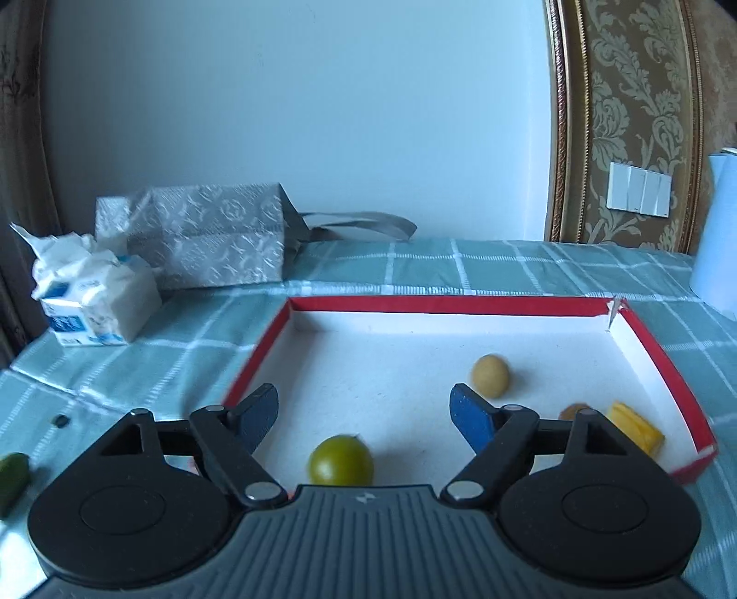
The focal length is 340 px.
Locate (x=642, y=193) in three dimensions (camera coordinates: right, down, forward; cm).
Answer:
(54.2, -22.1, 48.2)

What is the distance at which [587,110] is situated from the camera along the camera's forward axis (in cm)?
43.3

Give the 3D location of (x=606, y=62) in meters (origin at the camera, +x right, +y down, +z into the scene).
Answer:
(0.435, -0.439, 0.382)

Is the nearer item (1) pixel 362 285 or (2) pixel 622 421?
(2) pixel 622 421

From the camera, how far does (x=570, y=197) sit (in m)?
0.52

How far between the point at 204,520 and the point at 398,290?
340 mm

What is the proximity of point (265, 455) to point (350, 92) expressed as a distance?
23.99 inches

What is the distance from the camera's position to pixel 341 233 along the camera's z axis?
20.36 inches

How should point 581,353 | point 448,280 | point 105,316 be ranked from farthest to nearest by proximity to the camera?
point 448,280
point 105,316
point 581,353

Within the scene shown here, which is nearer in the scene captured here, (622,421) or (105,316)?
(622,421)

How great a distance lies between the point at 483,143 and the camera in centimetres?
57.2

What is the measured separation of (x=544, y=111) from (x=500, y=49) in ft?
0.49

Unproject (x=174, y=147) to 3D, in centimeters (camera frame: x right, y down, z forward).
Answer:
(-42.2, -35.5, 62.1)

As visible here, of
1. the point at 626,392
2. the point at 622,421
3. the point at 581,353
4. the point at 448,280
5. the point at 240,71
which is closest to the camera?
the point at 622,421

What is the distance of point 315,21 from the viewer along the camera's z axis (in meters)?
0.48

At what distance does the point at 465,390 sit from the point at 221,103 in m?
0.71

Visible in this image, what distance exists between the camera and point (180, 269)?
391 mm

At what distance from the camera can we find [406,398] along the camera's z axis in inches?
9.26

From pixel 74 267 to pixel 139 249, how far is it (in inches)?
4.02

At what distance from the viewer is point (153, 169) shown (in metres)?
0.65

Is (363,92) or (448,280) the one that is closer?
(448,280)

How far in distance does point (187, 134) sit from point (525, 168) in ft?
2.31

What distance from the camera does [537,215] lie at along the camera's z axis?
1.897 feet
